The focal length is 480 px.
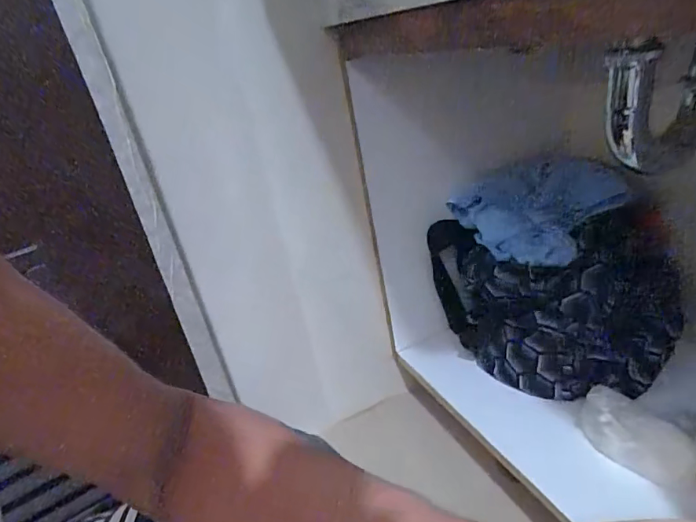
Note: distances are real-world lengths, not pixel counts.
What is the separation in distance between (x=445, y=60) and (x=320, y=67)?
0.681ft

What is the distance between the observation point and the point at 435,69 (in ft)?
1.598

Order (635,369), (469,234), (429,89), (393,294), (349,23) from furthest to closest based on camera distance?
(393,294) → (469,234) → (635,369) → (429,89) → (349,23)

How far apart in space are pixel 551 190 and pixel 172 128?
0.559m

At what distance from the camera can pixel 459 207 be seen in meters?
0.726

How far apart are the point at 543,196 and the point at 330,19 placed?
0.353 m

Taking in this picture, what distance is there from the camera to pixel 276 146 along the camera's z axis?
68.4 centimetres

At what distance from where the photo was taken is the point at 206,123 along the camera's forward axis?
27.72 inches

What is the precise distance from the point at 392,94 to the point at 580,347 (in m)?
0.418

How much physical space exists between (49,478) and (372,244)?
22.30 inches

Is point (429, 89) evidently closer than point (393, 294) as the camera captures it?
Yes

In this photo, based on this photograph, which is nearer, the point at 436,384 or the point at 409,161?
the point at 409,161

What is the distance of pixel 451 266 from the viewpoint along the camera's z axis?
80.8 centimetres

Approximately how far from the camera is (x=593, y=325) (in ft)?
2.092

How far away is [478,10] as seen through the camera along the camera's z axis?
0.342 meters

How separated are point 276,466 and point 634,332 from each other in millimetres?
554

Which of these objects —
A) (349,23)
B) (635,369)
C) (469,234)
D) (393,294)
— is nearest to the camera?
(349,23)

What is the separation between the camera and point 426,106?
57.8cm

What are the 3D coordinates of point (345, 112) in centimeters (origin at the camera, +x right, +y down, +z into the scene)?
(-0.4, -21.1, 68.2)

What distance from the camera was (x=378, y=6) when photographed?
1.360 ft

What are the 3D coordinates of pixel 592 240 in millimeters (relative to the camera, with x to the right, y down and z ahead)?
(320, -27, 631)

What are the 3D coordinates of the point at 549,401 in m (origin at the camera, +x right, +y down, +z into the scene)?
(0.293, 0.204, 0.699)
